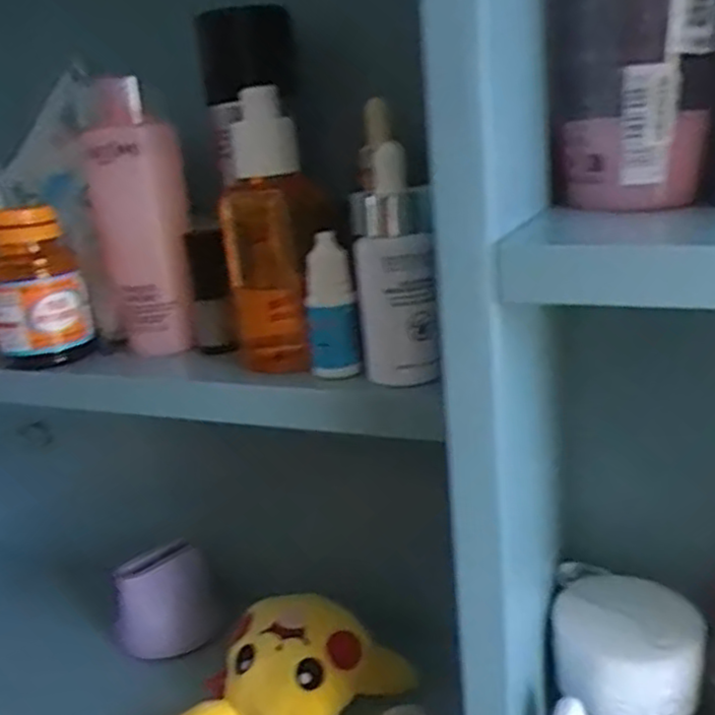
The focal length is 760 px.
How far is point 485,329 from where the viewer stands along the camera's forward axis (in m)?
0.24

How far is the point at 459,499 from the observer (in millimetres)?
266

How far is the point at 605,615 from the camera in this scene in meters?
0.35

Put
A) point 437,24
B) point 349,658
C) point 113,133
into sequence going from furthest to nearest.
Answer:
1. point 349,658
2. point 113,133
3. point 437,24

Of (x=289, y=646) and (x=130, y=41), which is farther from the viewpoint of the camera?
(x=289, y=646)

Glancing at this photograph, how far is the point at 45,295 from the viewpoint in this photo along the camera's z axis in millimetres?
354

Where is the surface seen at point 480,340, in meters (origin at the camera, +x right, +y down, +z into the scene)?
(0.039, -0.005, 0.242)

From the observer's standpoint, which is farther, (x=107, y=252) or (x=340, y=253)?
(x=107, y=252)

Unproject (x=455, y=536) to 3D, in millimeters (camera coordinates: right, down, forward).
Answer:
(35, 64, 272)

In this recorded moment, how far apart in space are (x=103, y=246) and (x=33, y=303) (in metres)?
0.04

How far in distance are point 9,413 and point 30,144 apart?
0.15 m

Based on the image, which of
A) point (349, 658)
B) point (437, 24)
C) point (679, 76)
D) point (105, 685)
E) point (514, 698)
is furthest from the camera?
point (105, 685)

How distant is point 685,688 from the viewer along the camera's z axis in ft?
1.05

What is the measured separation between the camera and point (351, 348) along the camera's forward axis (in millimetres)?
313

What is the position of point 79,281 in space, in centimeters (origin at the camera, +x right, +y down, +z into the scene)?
(-13.8, -3.8, 37.5)

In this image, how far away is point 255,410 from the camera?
32.1 centimetres

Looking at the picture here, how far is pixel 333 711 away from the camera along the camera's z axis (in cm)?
37.8

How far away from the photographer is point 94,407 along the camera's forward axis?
0.36m

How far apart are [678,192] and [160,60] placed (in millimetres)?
271

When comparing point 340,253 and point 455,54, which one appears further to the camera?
point 340,253

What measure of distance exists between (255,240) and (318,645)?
0.21 meters

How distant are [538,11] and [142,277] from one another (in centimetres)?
20.4

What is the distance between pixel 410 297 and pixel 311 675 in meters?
0.21
